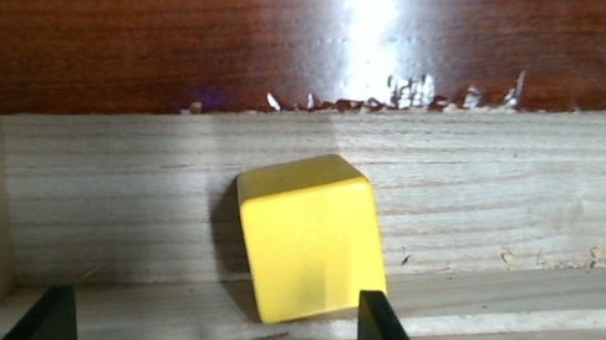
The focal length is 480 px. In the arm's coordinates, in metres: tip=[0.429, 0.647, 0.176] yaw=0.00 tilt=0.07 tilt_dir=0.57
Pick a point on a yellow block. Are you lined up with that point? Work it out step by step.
Yellow block: pixel (306, 211)
Going straight down, the gripper lands at: (221, 243)
Gap right in the image ≈ 0.032 m
Gap up in the image ≈ 0.026 m
Image right, in the arm's axes = (cos(yaw), sin(yaw)) = (cos(0.00), sin(0.00)) = (1.000, 0.000)
Image up, in the arm's axes = (-sin(yaw), cos(yaw)) = (0.000, 1.000)
Move = gap right × image right + gap up × image up = 0.032 × (1.000, 0.000) + 0.026 × (0.000, 1.000) = (0.032, 0.026) m
New position = tip + move = (0.429, 0.647) + (0.032, 0.026) = (0.461, 0.673) m
Length of the move = √(0.032² + 0.026²) = 0.041 m
Lined up (within 0.02 m)? 0.041 ≥ 0.02, so no
